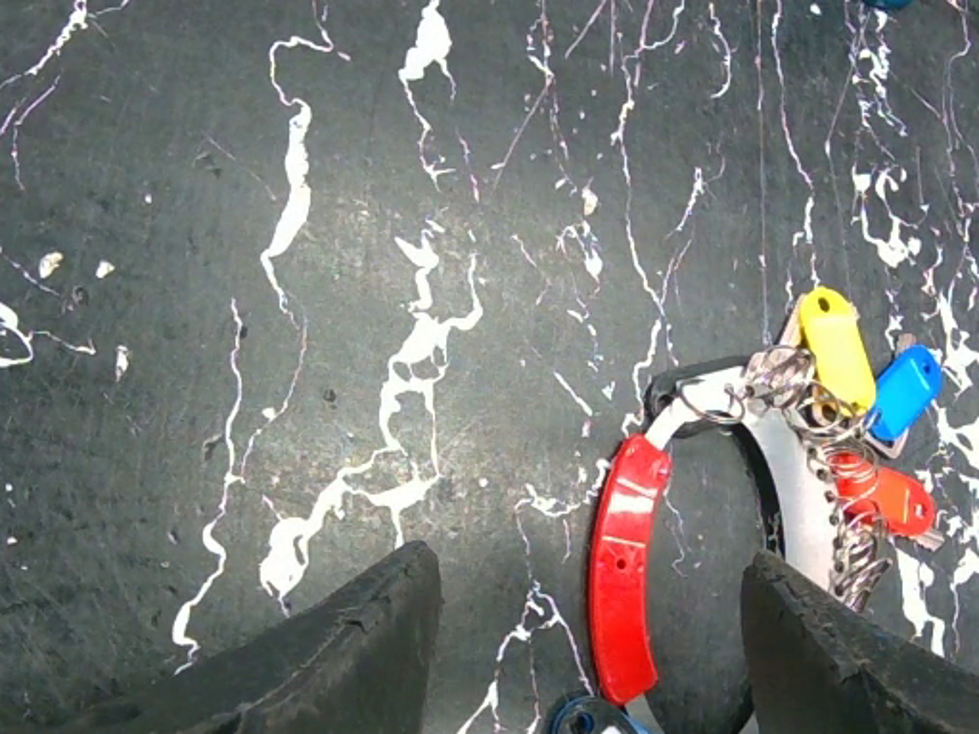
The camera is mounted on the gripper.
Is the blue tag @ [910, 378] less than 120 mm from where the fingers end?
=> nope
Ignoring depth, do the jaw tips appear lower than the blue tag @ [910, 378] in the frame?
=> yep
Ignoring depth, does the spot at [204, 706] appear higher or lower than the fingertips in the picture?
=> lower
